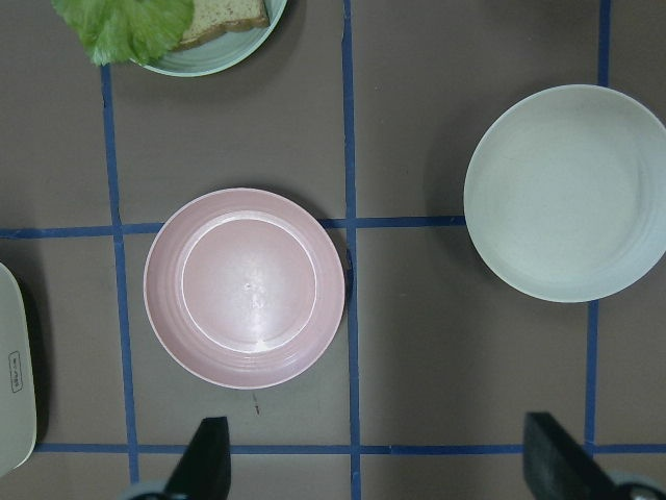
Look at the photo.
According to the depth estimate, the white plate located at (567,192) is 18.4 in from the camera.
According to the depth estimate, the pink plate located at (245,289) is 19.7 in from the camera.
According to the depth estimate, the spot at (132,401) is 20.6 in from the camera.
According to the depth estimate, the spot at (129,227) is 19.8 in from the camera.
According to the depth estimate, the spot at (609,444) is 19.7 in from the camera.
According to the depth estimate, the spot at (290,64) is 18.7 in from the camera.
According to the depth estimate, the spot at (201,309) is 19.9 in from the camera.
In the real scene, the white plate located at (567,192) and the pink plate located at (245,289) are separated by 13.2 in, point to point.
